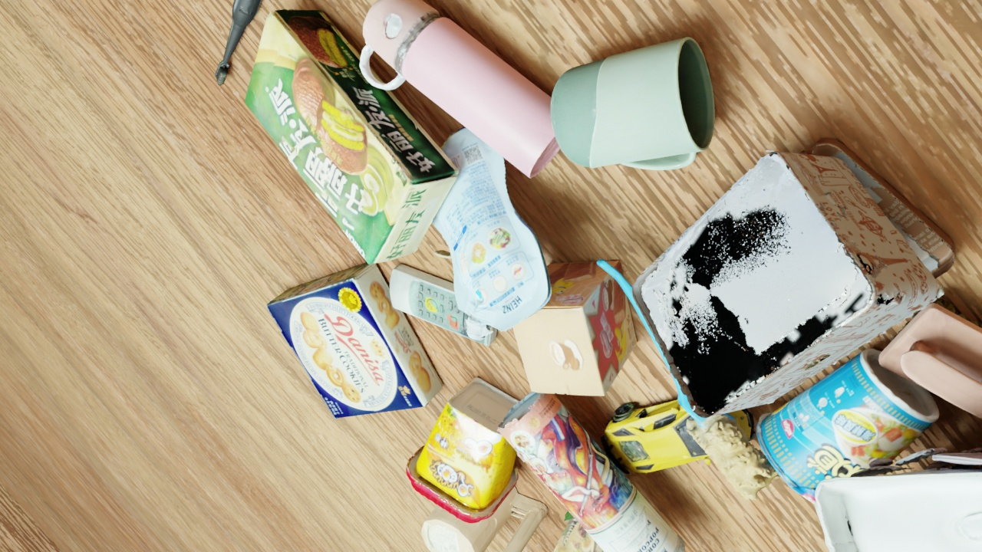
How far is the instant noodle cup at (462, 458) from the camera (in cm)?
81.1
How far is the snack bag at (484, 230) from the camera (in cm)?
64.3
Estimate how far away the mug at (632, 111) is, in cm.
55.3
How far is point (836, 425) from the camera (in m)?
0.522
